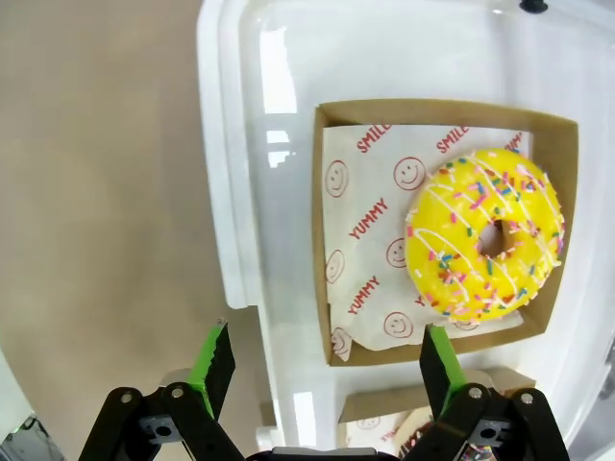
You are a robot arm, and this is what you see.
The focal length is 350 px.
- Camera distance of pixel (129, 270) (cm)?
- Approx. 19.6 cm
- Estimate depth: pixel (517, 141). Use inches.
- Approx. 6.7 in
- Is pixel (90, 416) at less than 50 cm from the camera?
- Yes
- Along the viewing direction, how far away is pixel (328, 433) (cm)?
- Approx. 23.1 cm
